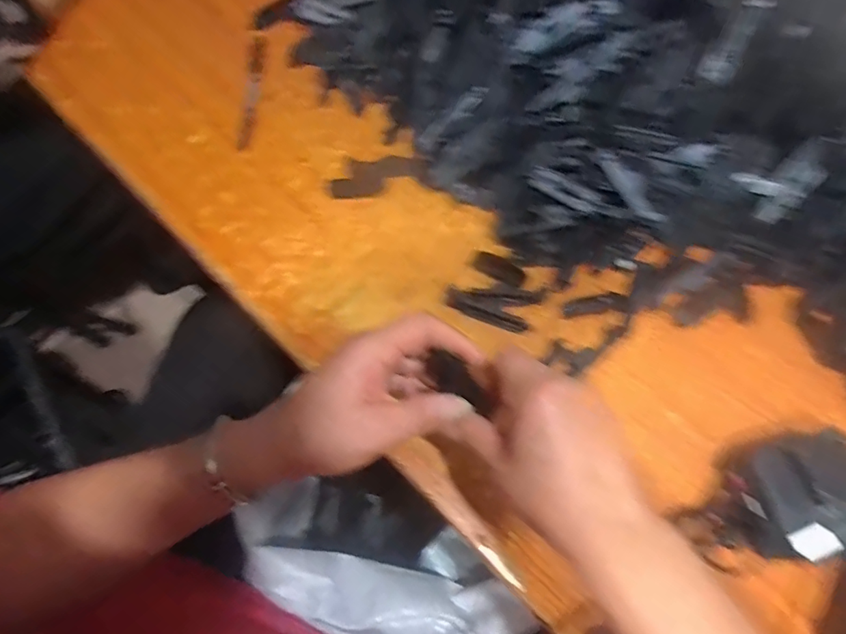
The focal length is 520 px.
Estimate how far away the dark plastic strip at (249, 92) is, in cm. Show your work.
Edge pixels: (260, 35), (244, 149)
Real span ≈ 11.3 cm
Span in pixels = √((260 - 244)² + (149 - 35)²) = 115 px
Distance from the camera = focal length × real span / span in pixels = 520 × 11.3 / 115 = 51.1 cm
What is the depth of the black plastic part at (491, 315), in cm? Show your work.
Edge pixels: (447, 297), (527, 331)
Real span ≈ 7.0 cm
Span in pixels = √((527 - 447)² + (331 - 297)²) = 87 px
Distance from the camera = focal length × real span / span in pixels = 520 × 7.0 / 87 = 41.8 cm
